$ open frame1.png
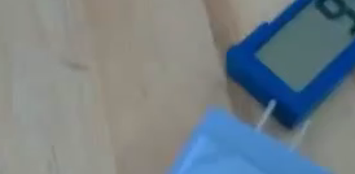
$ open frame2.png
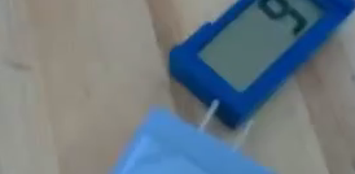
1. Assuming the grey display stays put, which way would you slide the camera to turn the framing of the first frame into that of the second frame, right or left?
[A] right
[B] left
A
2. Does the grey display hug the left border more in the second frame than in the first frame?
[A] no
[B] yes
B
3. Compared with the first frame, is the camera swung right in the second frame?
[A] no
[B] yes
B
